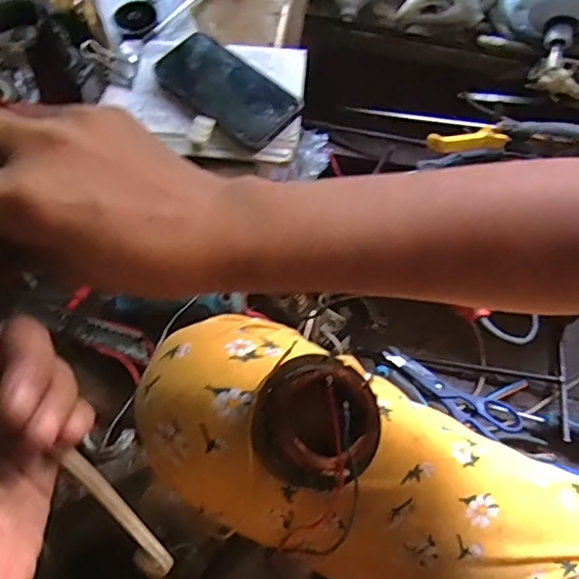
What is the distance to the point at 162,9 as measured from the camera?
669 mm

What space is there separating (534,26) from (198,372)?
678 mm

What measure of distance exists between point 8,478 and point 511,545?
1.030 feet

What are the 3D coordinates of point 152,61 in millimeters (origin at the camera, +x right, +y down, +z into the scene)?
(-154, -256, 607)

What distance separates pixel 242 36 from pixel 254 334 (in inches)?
17.05

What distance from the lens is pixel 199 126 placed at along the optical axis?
22.26 inches

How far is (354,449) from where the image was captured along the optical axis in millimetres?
308

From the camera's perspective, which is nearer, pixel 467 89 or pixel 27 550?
pixel 27 550

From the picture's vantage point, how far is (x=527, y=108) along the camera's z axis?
0.758 metres

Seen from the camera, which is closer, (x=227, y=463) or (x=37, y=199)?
(x=37, y=199)

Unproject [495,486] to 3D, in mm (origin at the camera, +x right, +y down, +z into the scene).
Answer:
(142, 136, 375)

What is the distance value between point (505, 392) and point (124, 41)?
0.677 metres

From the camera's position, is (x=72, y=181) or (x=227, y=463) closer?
(x=72, y=181)

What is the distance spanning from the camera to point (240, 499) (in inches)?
14.19

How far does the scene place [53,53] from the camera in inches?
20.07

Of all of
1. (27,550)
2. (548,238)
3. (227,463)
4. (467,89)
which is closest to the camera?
(27,550)

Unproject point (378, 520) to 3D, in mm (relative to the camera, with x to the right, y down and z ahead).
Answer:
(58, 151, 354)

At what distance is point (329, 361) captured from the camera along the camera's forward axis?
333 millimetres

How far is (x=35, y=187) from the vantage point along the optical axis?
195 millimetres

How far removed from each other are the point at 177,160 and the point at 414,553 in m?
0.291

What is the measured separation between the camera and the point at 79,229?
0.674 feet

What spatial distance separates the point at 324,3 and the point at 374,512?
0.785m

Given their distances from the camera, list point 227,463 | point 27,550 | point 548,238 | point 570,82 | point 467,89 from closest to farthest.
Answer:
point 27,550
point 548,238
point 227,463
point 570,82
point 467,89
